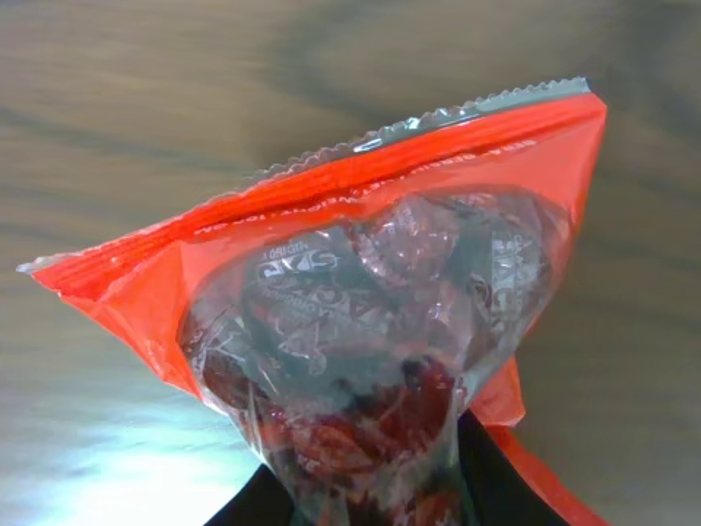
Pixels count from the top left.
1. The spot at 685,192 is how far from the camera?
Approximately 4.9 inches.
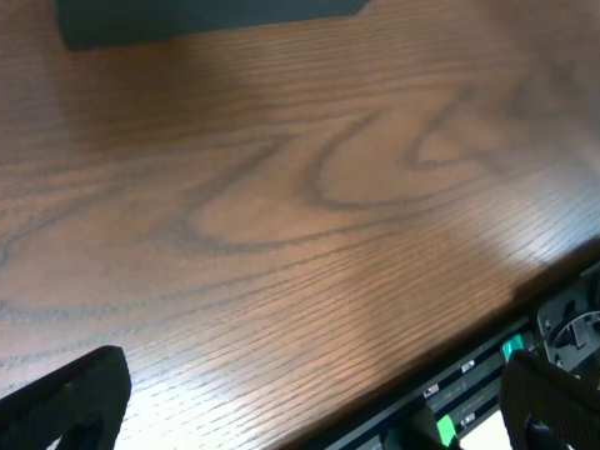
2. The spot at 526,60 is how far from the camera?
Approximately 15.6 inches.
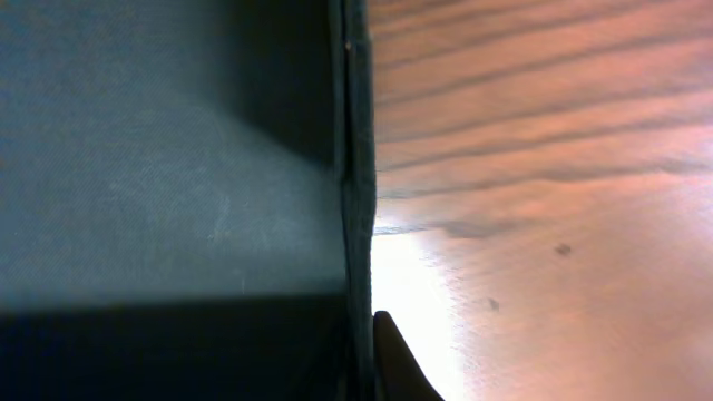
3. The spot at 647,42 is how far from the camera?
Approximately 4.8 inches.
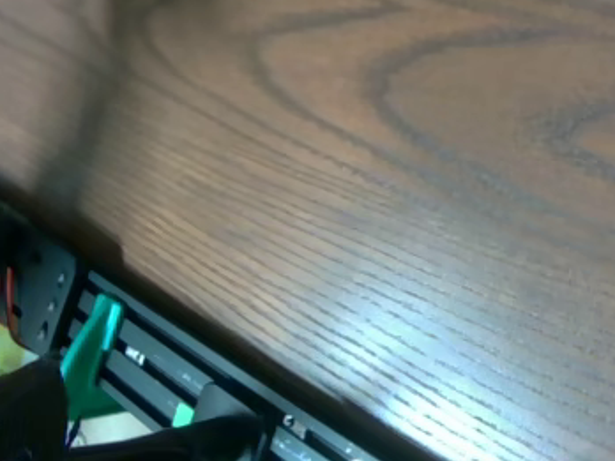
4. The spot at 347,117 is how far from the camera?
Approximately 12.1 inches.
